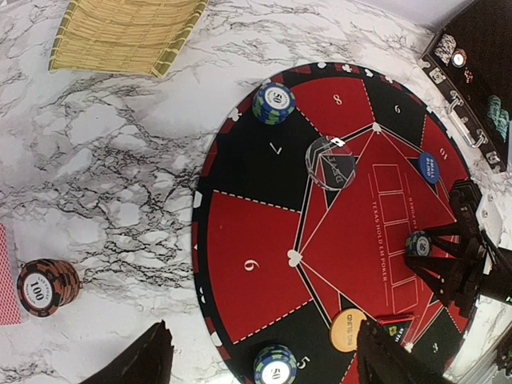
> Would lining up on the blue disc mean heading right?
Yes
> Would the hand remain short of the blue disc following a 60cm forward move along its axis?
No
